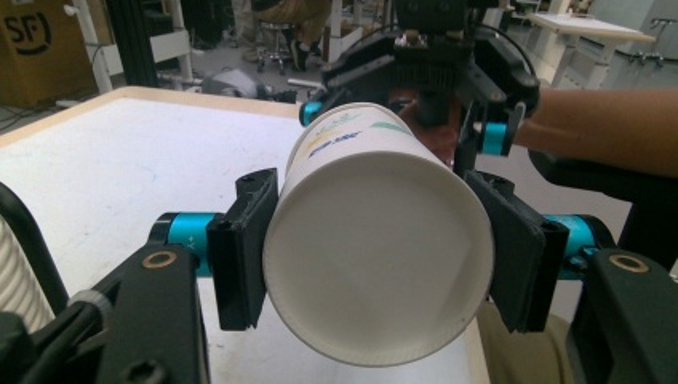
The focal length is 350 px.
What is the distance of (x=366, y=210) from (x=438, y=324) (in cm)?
3.4

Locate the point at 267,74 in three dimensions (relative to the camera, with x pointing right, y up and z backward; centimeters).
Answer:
(-63.1, 103.8, -306.1)

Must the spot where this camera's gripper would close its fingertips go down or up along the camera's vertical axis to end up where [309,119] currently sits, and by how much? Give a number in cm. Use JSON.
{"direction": "up", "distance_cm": 5.0}

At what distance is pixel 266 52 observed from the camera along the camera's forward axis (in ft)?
11.163

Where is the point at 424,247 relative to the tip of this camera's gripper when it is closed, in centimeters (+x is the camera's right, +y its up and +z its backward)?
(1.0, -0.5, 3.2)

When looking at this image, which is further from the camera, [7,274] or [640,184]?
[640,184]

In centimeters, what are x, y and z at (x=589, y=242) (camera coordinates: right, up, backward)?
(5.7, -1.1, -7.8)

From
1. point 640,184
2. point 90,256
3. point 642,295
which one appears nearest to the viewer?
point 642,295

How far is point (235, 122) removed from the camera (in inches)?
20.14

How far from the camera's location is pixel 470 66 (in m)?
0.205

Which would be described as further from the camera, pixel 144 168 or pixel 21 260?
pixel 144 168

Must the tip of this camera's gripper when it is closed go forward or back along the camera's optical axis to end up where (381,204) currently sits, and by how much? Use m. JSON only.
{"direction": "back", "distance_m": 0.036}

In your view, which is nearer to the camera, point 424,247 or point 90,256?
point 424,247

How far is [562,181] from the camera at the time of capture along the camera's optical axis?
1.148 feet

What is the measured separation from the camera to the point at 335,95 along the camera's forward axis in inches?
8.38

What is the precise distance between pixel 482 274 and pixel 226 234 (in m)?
0.060

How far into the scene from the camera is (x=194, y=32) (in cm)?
364.8

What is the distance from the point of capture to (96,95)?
7.424 ft

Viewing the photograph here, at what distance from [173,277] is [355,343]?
0.047 metres

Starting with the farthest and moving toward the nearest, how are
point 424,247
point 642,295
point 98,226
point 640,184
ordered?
point 640,184 > point 98,226 > point 424,247 > point 642,295

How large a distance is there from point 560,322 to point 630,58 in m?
3.559

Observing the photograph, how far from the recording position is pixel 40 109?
6.739 ft

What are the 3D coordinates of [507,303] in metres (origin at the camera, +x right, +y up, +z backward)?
(0.040, -0.026, -0.081)

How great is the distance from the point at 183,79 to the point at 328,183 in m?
2.843

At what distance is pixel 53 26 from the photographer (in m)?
2.004

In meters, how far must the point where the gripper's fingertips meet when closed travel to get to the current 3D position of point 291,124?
0.428

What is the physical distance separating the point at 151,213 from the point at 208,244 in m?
0.283
